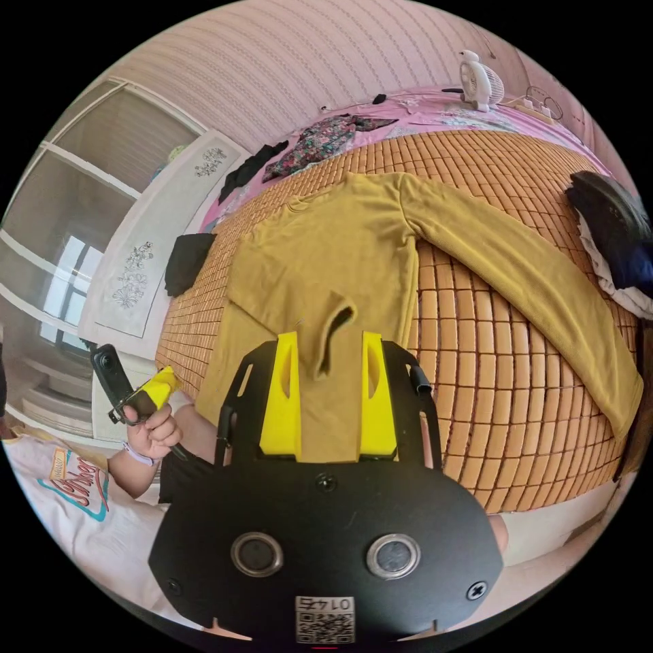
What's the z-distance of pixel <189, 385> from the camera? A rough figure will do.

19 inches

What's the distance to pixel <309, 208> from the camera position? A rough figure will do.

16 inches

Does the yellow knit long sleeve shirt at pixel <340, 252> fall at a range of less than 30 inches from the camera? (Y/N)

Y

